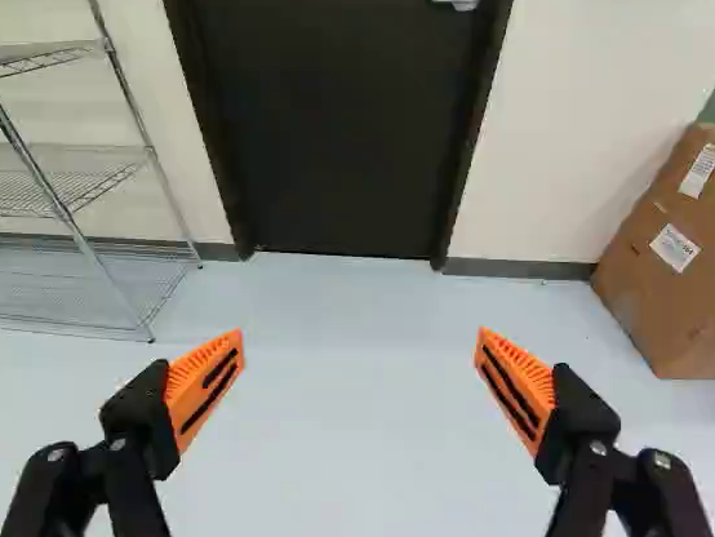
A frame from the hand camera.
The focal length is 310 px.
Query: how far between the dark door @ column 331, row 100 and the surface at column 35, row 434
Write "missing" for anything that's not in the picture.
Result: Somewhere around 135.4 cm.
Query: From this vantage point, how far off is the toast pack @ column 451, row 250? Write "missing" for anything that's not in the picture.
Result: missing
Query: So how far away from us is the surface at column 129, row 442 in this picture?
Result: That's 9.9 cm.
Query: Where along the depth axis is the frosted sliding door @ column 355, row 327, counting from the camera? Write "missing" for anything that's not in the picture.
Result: missing
